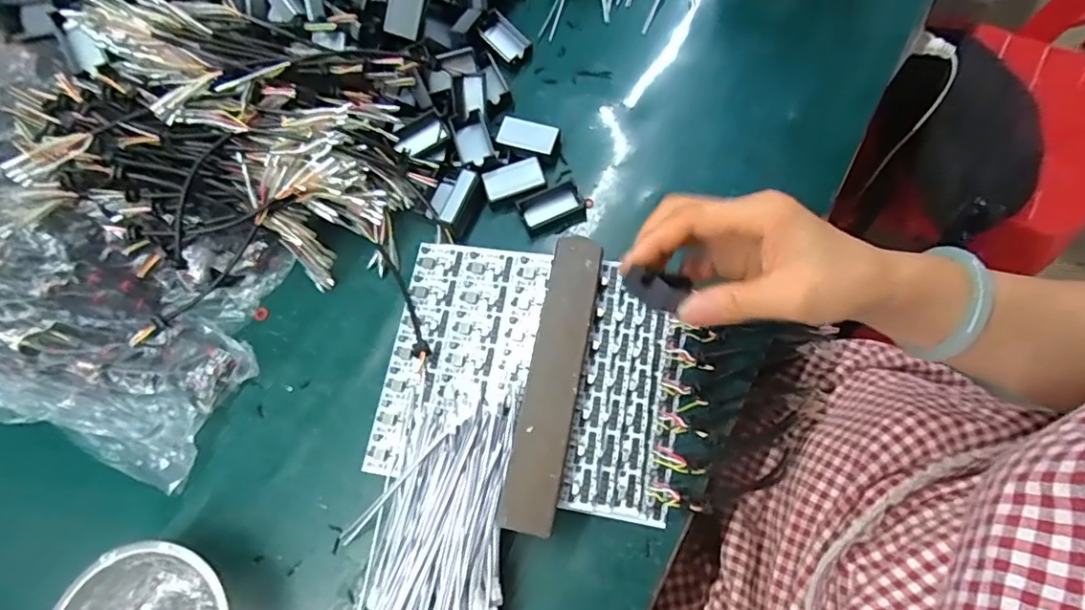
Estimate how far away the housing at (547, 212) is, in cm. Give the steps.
Opposite edges: (522, 223), (585, 199)
Real span: about 5.6 cm
Apparent span = sqrt((585 - 522)^2 + (223 - 199)^2) = 67 px
Focal length: about 560 px
Distance from the camera = focal length * real span / apparent span = 560 * 5.6 / 67 = 46.8 cm
